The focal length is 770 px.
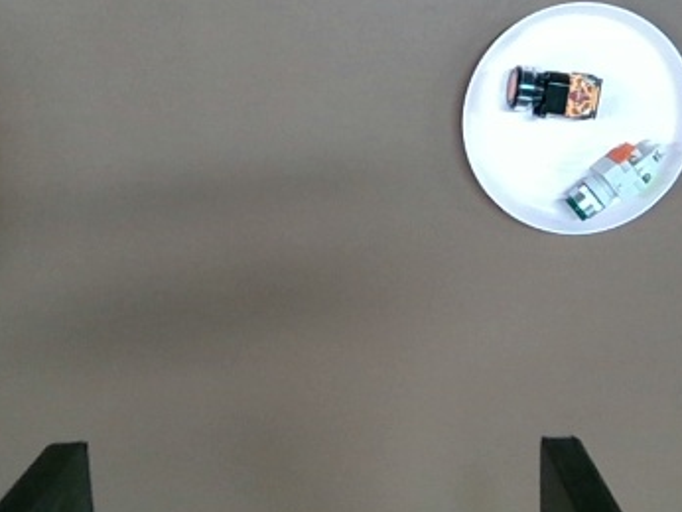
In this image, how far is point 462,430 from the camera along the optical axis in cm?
68.6

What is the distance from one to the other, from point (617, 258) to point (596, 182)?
8.1 cm

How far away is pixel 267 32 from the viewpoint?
599mm

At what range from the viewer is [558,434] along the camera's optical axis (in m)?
0.683

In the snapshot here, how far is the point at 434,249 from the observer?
64.2 cm

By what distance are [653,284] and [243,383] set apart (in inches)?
14.24

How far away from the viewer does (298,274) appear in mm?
653

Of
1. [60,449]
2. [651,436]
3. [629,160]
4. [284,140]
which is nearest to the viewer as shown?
[60,449]

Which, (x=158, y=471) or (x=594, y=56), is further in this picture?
(x=158, y=471)

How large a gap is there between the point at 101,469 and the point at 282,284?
242 mm

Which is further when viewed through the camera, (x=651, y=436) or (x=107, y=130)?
(x=651, y=436)

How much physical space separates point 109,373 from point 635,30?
0.528m

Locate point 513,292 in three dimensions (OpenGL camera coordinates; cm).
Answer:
(14.6, -3.0, -64.9)

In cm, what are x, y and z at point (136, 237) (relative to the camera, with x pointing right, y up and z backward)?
(-17.2, 1.7, -65.1)

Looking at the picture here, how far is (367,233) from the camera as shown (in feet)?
2.101

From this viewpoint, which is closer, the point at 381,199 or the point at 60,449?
the point at 60,449

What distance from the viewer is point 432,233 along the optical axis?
0.638m

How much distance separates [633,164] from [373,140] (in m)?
0.206

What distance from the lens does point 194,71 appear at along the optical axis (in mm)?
610

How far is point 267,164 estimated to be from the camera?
24.74 inches

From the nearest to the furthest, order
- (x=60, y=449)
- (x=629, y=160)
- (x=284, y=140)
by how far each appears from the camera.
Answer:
(x=60, y=449) → (x=629, y=160) → (x=284, y=140)

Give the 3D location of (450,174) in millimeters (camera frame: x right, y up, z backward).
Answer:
(90, 68, -624)

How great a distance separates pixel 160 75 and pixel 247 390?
0.921ft
